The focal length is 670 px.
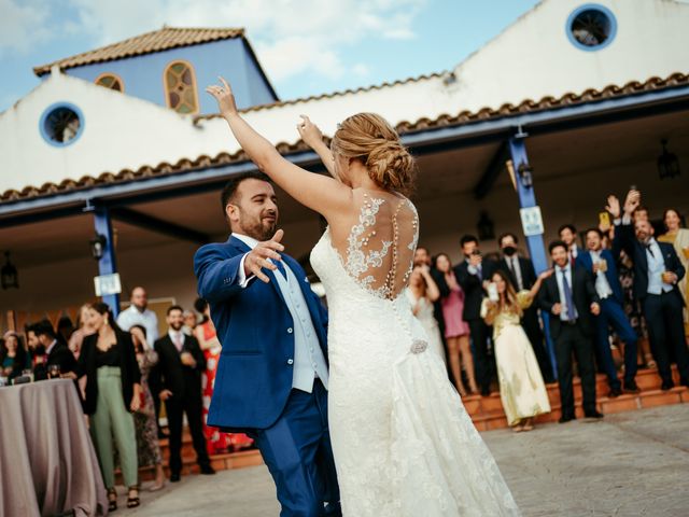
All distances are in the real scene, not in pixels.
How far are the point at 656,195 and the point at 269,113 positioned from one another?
7.34 m

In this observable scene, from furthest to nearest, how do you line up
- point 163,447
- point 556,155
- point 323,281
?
point 556,155
point 163,447
point 323,281

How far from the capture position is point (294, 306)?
2.86m

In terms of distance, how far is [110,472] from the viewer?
252 inches

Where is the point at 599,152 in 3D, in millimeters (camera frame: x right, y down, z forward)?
(4079, -1699, 10734)

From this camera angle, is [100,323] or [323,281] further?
[100,323]

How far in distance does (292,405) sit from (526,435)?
4914 millimetres

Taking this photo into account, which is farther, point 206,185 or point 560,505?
point 206,185

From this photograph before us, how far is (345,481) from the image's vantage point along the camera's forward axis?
235cm

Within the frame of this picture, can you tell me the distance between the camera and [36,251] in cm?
1169

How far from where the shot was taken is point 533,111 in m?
8.53

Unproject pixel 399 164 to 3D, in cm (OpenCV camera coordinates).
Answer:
(19, -33, 234)

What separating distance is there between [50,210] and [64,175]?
4.51 meters

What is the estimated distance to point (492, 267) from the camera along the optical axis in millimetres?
8219

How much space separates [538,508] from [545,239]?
8423mm

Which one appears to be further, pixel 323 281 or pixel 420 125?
pixel 420 125

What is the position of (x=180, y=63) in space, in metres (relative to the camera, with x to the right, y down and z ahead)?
(-4.54, -5.40, 18.53)

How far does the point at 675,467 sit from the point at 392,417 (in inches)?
127

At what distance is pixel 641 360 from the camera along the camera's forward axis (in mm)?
9141

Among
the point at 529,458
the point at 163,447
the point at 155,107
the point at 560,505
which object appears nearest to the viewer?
the point at 560,505

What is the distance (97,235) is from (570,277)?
6050mm

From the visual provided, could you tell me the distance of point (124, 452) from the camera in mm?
6492

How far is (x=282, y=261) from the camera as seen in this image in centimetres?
300
